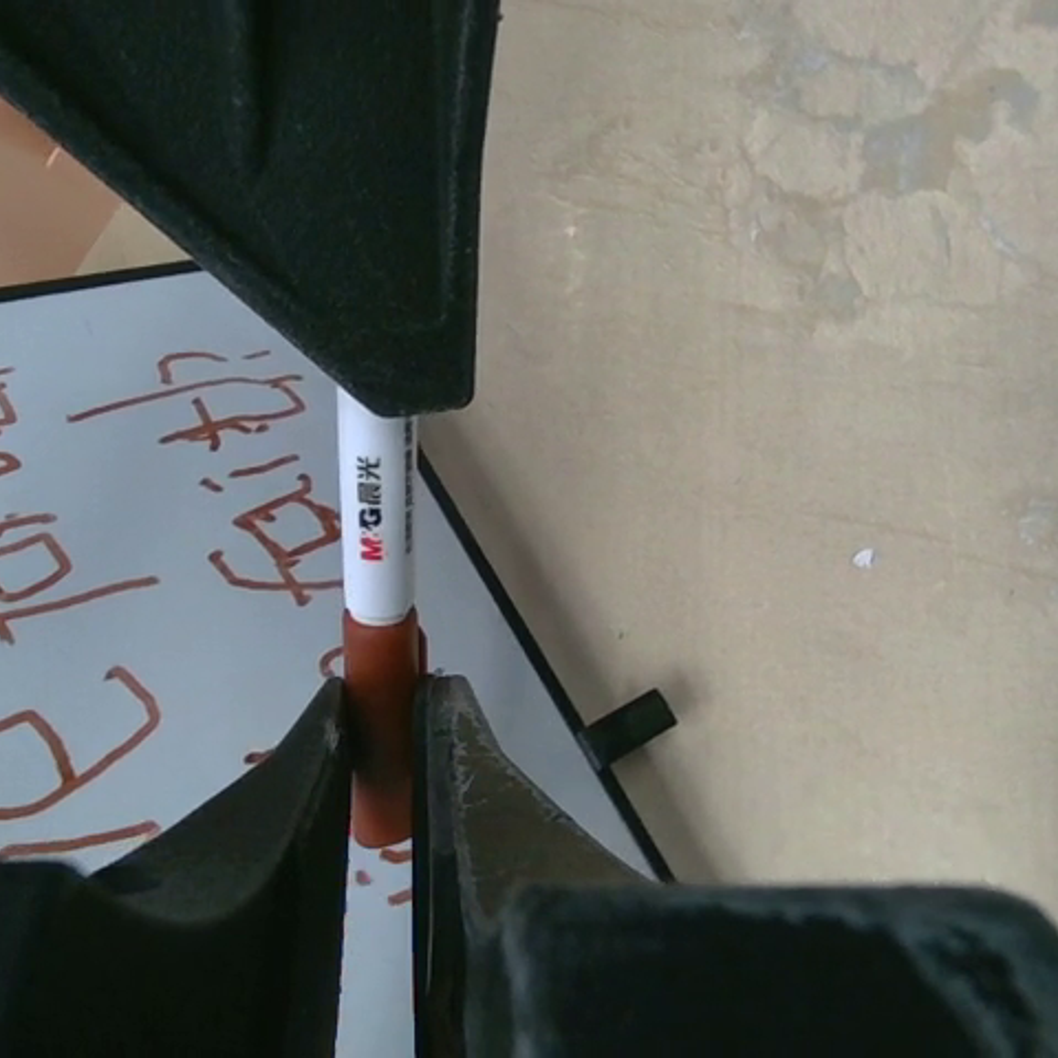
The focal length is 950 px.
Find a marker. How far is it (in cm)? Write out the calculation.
Position in the image: (384, 649)
Edges: (344, 619), (414, 618)
Size in the image = √((414 - 344)² + (619 - 618)²) = 70 px
Physical size ≈ 1.0 cm
Depth = focal length × physical size / size in the image = 950 × 1.0 / 70 = 13.6 cm
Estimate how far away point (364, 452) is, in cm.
12.0
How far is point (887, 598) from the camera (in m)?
0.276
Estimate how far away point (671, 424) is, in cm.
31.4
